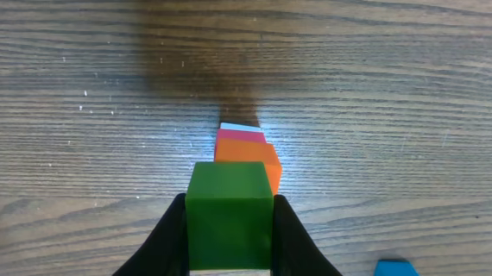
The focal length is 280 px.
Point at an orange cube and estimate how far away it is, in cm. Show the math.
Position in the image: (234, 150)
Opposite edges: (220, 139), (281, 174)
Apparent size = sqrt((281 - 220)^2 + (174 - 139)^2) = 70 px
Physical size ≈ 3.4 cm
Depth = focal length * physical size / apparent size = 280 * 3.4 / 70 = 13.6 cm
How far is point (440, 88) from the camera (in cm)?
17.2
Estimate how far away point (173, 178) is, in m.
0.198
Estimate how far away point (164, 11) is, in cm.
16.2
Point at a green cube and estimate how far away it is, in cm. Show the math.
Position in the image: (230, 197)
Opposite edges: (186, 216), (272, 216)
Apparent size = 272 - 186 = 86 px
Physical size ≈ 2.6 cm
Depth = focal length * physical size / apparent size = 280 * 2.6 / 86 = 8.5 cm
